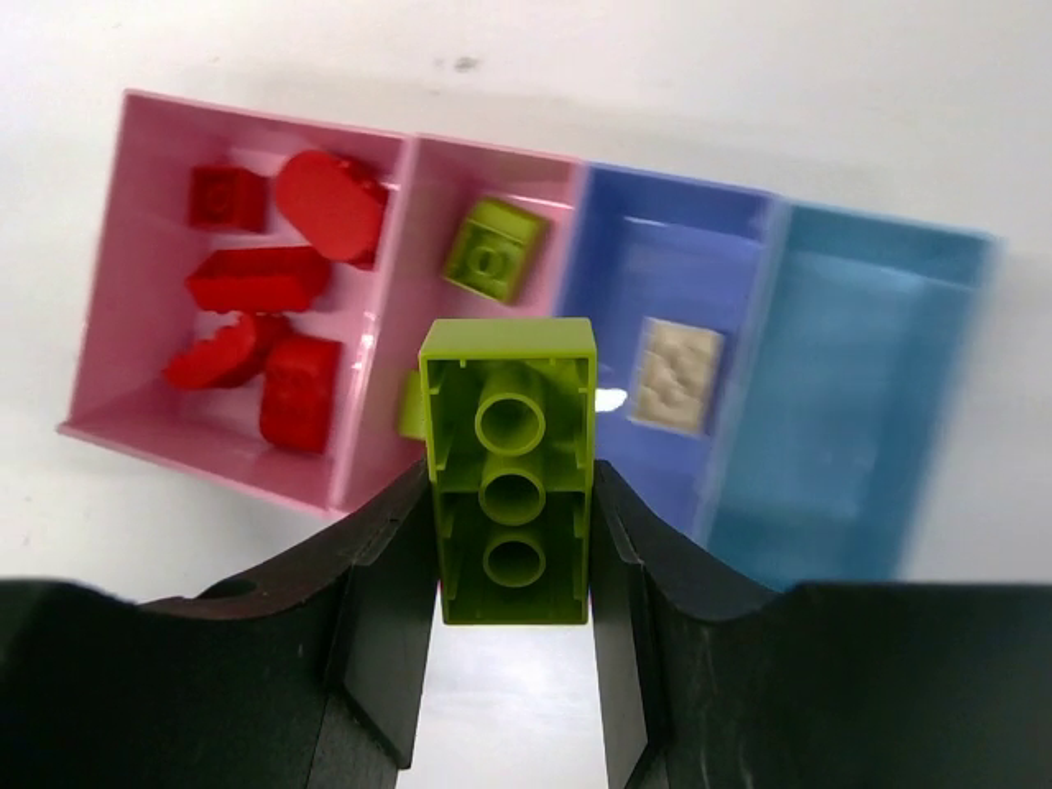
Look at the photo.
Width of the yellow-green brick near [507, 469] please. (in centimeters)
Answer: Around 3 cm across.
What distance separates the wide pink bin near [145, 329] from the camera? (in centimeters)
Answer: It's 33 cm away.
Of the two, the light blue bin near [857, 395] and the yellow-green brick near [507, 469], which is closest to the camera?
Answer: The yellow-green brick sits closer.
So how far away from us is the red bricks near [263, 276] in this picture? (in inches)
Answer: It's 13 in away.
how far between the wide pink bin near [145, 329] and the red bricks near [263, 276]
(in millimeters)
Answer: About 75 mm.
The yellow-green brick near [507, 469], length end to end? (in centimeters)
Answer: It comes to about 6 cm.
